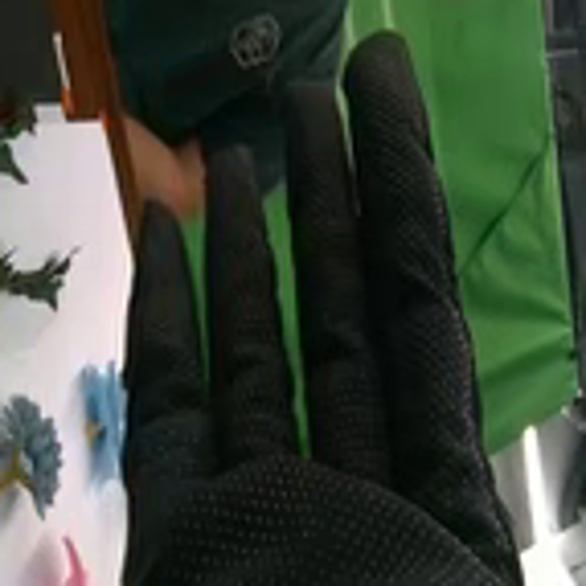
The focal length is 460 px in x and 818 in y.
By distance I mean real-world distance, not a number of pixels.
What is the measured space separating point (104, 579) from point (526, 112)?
1315 mm

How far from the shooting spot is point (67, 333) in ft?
1.003

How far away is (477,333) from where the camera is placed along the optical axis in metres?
1.343

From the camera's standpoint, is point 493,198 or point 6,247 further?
point 493,198

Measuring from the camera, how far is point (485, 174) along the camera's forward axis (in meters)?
1.307

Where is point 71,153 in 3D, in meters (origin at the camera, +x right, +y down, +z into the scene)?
(-0.165, -0.059, 0.345)

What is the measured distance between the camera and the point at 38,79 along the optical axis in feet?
1.032

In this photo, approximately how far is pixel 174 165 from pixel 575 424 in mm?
2484

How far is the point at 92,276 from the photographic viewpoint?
1.144 feet

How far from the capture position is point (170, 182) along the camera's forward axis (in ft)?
2.642

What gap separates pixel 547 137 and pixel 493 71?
185mm

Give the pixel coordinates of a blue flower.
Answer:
[30,452]

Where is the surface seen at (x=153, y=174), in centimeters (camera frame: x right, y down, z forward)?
(-23.2, -11.2, 77.0)

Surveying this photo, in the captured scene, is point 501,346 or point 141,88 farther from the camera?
point 501,346

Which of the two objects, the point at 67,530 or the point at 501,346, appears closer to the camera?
the point at 67,530

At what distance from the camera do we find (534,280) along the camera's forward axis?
130.8 cm

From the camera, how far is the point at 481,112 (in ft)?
4.241

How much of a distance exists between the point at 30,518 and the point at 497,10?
53.43 inches
